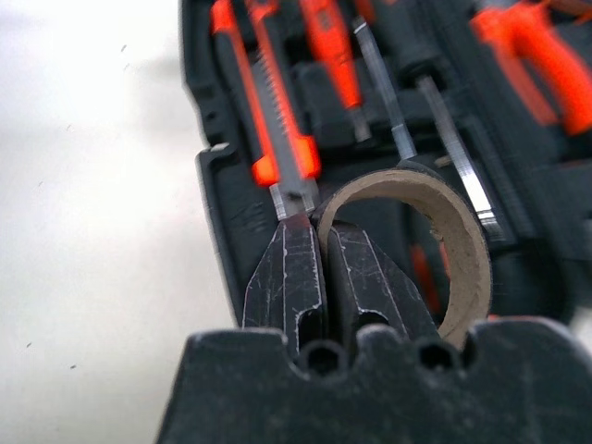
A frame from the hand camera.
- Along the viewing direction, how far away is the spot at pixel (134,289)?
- 16.9 cm
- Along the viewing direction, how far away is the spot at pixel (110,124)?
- 20.5 cm
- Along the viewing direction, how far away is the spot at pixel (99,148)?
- 19.8 cm
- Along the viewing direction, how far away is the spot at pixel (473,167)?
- 17.0 cm
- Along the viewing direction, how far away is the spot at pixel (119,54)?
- 22.7 cm
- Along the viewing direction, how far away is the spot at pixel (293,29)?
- 18.8 cm
